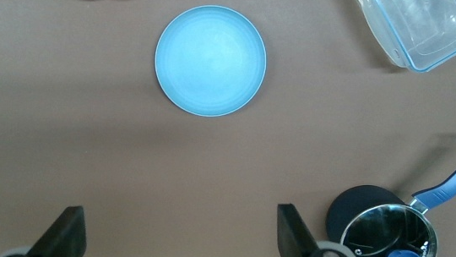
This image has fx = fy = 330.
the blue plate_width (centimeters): 20.4
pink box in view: false
